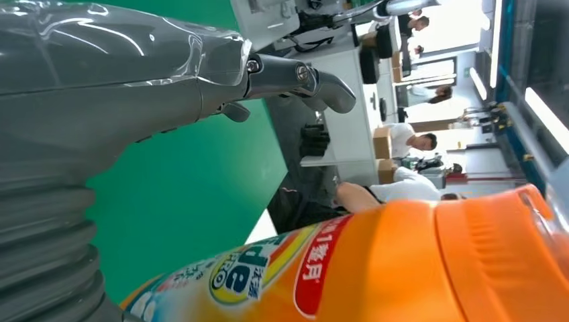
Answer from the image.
* **depth of pixel (316, 60):** 205cm
